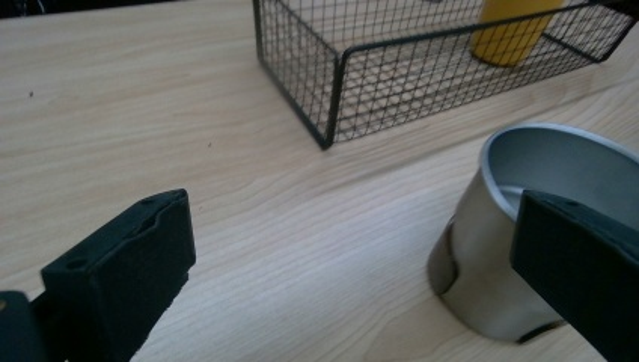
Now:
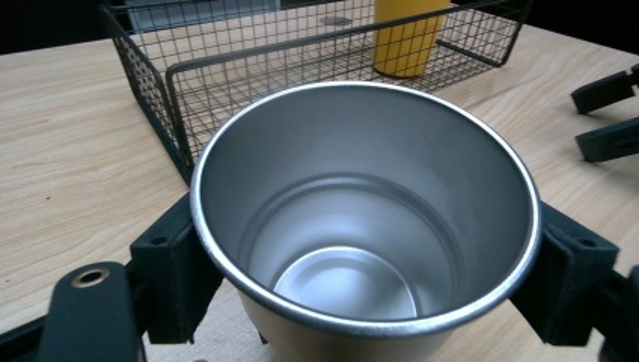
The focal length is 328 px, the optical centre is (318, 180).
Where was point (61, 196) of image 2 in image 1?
[219, 144]
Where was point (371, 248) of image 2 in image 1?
hidden
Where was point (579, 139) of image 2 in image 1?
out of view
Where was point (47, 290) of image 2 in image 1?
[231, 219]
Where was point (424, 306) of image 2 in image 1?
hidden
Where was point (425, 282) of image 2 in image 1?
hidden
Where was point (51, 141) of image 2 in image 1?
[197, 94]
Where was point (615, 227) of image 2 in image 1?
out of view
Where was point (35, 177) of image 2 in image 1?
[194, 125]
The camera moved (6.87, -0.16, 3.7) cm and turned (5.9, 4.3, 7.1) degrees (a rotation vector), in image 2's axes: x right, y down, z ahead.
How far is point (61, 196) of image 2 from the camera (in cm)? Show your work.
Same point in image 1: (219, 144)
Lens distortion: small
Corrected for the turn = (219, 144) rotated by (-5.9, -4.3, -7.1) degrees = (190, 192)
Parallax in x = 190 − 61 = 129 px
Pixels from centre = 190 − 318 = -128 px
Depth = (focal length × move right − pixels from centre × move ahead) / parallax = (328 × 6.87 − (-128) × 3.7) / 129 = (2253.36 − (-473.6)) / 129 = 2726.96 / 129 = 21.1 cm
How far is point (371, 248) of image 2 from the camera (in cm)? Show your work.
Same point in image 1: hidden, so can't triangulate
Estimated depth ≈ 13.3 cm
